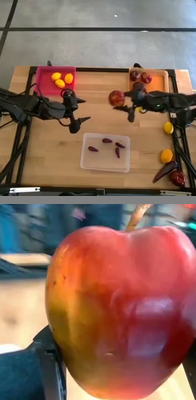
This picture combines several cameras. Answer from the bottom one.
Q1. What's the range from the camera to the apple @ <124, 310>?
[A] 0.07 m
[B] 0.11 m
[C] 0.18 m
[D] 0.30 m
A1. A

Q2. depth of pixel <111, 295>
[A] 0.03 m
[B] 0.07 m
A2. B

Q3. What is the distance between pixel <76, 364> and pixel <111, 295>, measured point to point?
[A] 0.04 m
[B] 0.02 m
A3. A

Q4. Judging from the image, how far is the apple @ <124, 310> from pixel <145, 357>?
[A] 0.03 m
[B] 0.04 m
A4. A

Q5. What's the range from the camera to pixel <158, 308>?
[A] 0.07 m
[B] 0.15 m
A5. A

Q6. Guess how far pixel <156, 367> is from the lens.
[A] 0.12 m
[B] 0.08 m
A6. B

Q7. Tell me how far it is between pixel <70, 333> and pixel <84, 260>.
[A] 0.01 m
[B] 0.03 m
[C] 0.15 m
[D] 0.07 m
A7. B

